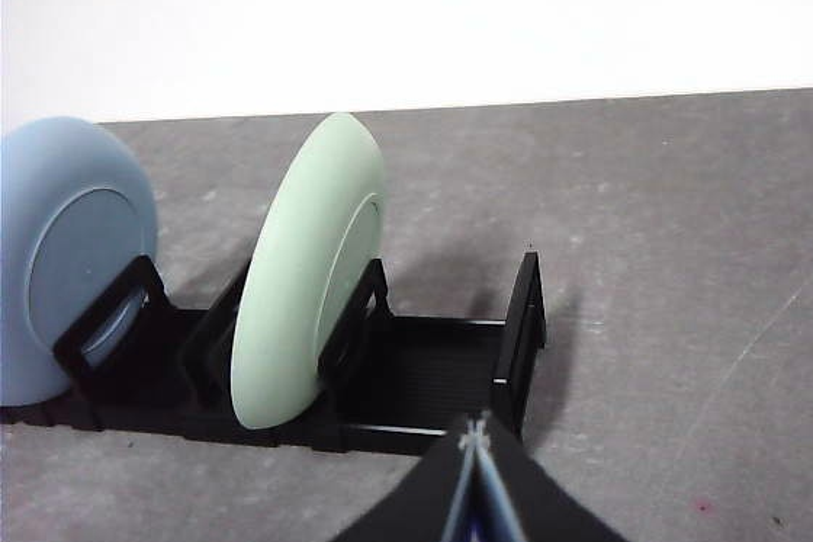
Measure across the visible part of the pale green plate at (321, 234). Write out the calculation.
Real size ~ 17.7 cm
Edges: (243, 423), (365, 130)
Size in pixels = sqrt((365 - 243)**2 + (423 - 130)**2) = 317 px
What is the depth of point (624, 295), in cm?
49.8
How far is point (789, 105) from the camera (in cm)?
68.4
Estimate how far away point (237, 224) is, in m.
0.66
